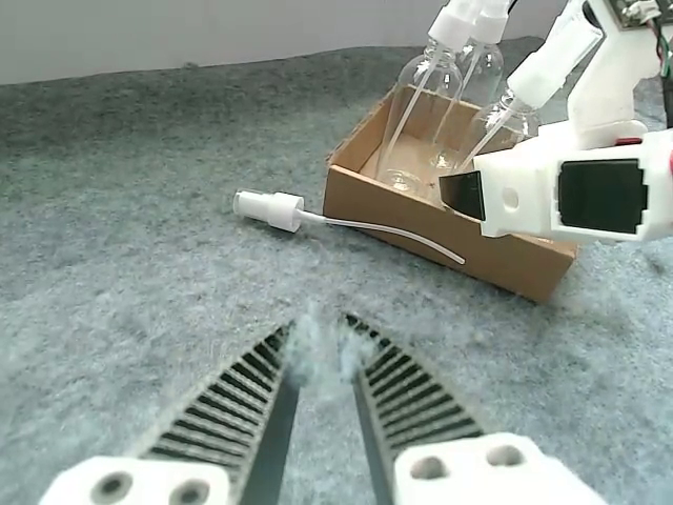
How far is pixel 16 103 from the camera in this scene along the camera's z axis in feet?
1.217

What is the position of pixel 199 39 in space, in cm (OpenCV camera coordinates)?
(-12.8, -19.7, 44.4)

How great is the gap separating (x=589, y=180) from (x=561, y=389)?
0.131m

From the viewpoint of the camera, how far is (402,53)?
1.829 feet

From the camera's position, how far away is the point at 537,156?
0.608 ft

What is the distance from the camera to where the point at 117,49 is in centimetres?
41.5

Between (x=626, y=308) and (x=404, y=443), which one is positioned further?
(x=626, y=308)

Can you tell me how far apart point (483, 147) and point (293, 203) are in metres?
0.116

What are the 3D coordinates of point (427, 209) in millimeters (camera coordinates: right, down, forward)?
(54, -25, 281)

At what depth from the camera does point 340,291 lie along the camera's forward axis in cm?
27.6

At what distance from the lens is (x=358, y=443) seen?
0.213 metres

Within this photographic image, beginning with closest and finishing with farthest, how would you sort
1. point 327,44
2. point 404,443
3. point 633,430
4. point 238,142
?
point 404,443 → point 633,430 → point 238,142 → point 327,44

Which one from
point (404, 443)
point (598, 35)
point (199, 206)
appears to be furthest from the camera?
point (199, 206)

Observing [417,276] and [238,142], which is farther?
[238,142]

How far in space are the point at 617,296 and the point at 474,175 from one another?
164 mm

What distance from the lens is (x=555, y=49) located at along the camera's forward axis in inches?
8.88

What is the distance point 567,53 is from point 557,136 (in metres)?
0.052

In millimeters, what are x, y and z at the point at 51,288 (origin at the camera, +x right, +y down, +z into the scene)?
(-150, 19, 250)

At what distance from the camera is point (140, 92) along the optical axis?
40.9 centimetres

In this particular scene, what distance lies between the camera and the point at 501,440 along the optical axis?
8.0 centimetres

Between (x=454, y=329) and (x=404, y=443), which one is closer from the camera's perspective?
(x=404, y=443)

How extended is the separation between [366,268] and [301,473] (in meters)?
0.129

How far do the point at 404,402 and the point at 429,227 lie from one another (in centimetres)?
19.9
